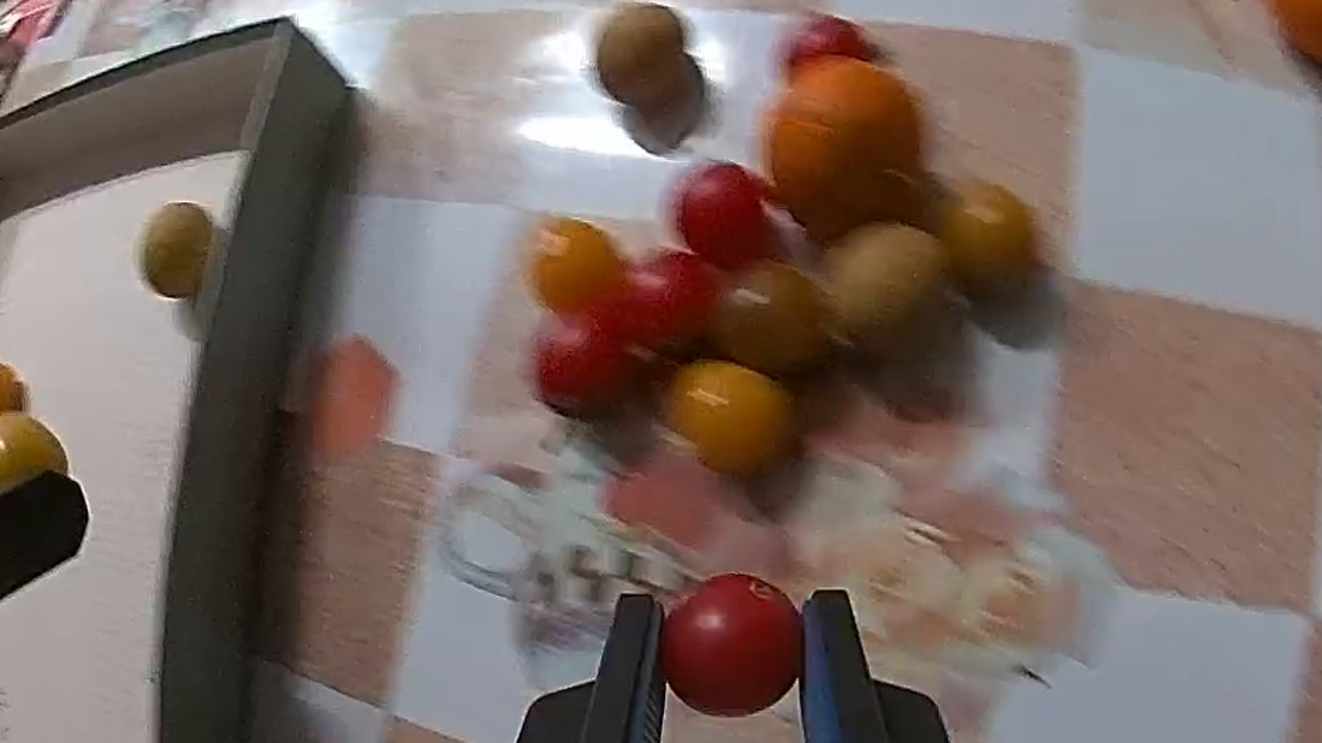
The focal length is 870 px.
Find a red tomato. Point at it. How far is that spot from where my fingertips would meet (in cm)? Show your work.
Where the fingertips would meet: at (733, 643), depth ≈ 12.9 cm
Red tomato: at (735, 636), depth ≈ 11.2 cm
Ahead = object depth - fingertip depth = 11.2 - 12.9 = -1.7 cm
Right of the fingertips ≈ 0.0 cm
Down from the fingertips ≈ -0.6 cm
Straight-line distance = √(ahead² + right² + down²) = √((-1.7)² + 0.0² + (-0.6)²) = 1.8 cm
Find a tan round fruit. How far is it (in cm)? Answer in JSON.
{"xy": [177, 239], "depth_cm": 20.6}
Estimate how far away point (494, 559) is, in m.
0.190
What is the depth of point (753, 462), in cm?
17.2
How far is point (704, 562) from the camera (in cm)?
18.0
